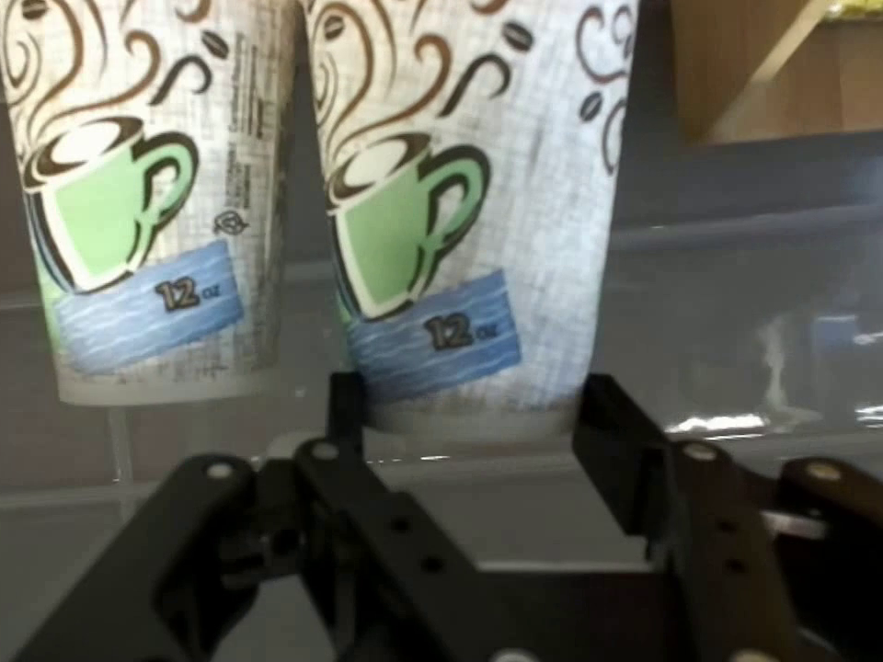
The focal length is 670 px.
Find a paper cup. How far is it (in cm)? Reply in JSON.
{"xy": [149, 81], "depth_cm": 15.4}
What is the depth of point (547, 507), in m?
0.326
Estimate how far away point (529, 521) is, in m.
0.327
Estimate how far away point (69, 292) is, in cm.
16.3
